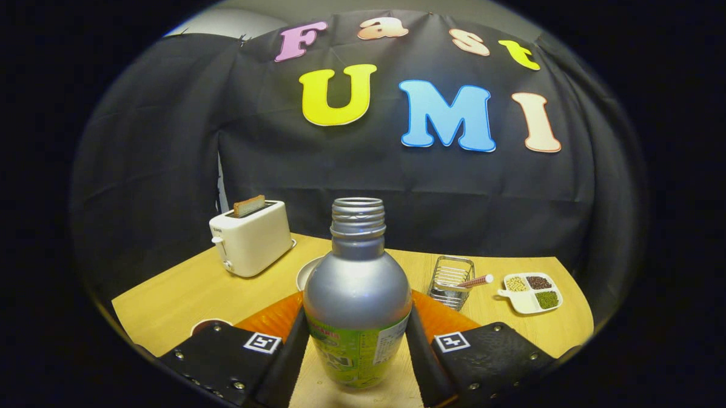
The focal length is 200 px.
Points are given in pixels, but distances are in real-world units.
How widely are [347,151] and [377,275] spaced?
26.05 inches

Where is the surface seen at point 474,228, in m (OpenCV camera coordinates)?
(0.405, 0.099, 0.636)

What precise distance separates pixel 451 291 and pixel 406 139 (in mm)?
549

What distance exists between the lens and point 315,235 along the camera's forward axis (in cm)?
80.2

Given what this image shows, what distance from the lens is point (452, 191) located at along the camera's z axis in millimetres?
633

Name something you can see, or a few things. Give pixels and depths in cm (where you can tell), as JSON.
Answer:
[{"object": "wooden table", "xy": [167, 302]}, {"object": "silver bottle", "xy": [356, 284], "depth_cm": 8.7}, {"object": "white toaster", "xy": [252, 238], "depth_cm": 42.4}, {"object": "wire basket", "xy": [450, 282]}]

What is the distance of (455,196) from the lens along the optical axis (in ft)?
2.080

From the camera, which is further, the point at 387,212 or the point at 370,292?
the point at 387,212

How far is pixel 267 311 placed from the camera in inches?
3.63

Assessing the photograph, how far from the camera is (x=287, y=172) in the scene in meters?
0.776

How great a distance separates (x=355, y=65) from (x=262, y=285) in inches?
35.56

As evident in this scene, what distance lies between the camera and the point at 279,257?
51.5 cm

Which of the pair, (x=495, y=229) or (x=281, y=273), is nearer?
(x=281, y=273)

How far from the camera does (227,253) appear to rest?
383 millimetres

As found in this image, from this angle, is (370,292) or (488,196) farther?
(488,196)

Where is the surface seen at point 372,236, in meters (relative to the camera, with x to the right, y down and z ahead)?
(0.004, 0.018, 0.093)

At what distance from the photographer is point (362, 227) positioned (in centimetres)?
9.2

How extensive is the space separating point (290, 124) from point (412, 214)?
2.100ft
